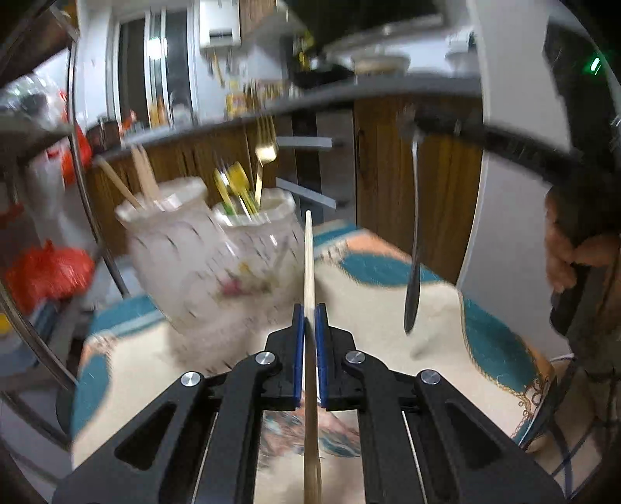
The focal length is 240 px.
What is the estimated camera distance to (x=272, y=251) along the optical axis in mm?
209

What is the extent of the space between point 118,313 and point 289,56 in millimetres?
2068

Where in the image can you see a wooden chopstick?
(309, 271)

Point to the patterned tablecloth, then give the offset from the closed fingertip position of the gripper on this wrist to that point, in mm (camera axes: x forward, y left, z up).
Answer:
(388, 302), offset (101, -83, -15)

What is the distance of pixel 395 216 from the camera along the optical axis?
2.058ft

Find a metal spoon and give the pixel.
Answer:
(414, 248)

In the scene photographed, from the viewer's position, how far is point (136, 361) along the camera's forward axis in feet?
0.571

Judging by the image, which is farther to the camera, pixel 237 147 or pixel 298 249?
pixel 237 147

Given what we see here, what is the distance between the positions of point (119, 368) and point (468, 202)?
2.063ft

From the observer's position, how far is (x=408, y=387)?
0.068 m

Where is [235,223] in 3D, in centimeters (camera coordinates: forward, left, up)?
(19.7, 6.2, 2.7)

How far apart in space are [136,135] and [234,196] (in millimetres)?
2055

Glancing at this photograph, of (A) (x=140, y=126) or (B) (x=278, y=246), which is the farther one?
(A) (x=140, y=126)

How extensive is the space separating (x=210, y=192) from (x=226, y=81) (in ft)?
3.593

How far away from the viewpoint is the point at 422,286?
0.245m

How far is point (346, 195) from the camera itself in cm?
78.4

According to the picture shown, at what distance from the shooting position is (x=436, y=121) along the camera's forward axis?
134 millimetres

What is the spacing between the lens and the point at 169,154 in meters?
1.222

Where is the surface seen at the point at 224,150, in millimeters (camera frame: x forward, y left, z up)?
(1411, 548, 691)

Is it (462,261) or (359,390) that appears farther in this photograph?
(462,261)
